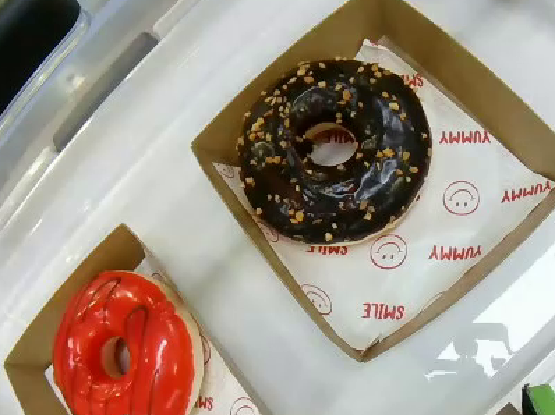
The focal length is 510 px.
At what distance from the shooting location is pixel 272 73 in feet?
0.81

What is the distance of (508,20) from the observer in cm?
23.3

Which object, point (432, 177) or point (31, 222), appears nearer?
point (432, 177)

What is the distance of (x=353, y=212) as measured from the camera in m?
0.22

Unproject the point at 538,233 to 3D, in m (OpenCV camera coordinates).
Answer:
(0.120, 0.010, 0.210)

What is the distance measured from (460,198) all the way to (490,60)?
75 millimetres

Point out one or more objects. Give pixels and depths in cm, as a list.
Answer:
- red donut (124, 354): 25.6 cm
- white paper liner (487, 198): 22.3 cm
- chocolate donut (335, 149): 23.8 cm

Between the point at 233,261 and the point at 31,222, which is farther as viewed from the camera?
the point at 31,222

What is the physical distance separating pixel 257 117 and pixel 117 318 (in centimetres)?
12.1

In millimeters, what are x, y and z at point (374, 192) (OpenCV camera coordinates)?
(42, -7, 216)

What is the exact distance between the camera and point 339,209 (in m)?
0.22

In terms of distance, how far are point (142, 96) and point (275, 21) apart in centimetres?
9.5

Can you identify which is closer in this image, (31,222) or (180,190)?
(180,190)

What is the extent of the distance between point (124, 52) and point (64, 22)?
0.26m

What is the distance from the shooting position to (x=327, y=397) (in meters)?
0.23

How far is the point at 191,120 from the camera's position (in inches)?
11.59

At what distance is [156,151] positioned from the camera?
298 millimetres

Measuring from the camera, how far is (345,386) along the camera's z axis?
22.6 centimetres
